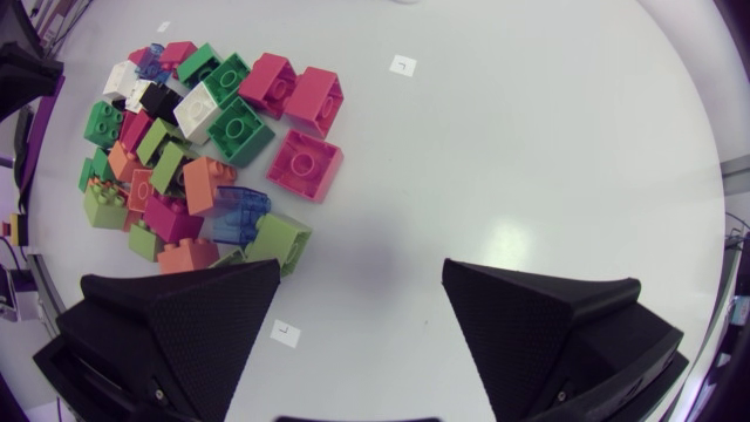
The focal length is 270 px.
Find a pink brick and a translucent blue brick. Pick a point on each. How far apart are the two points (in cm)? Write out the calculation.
Pink brick: pixel (305, 164), depth ~ 14.8 cm
Translucent blue brick: pixel (240, 205), depth ~ 13.1 cm
Gap across the image ~ 3.9 cm
Depth gap = 14.8 - 13.1 = 1.7 cm
Straight-line distance = sqrt(gap across the image**2 + depth gap**2) = sqrt(3.9**2 + 1.7**2) = 4.3 cm
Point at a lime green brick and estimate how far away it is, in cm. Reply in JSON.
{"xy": [278, 243], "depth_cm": 12.7}
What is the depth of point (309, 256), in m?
0.156
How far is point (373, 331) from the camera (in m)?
0.149
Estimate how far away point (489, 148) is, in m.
0.157
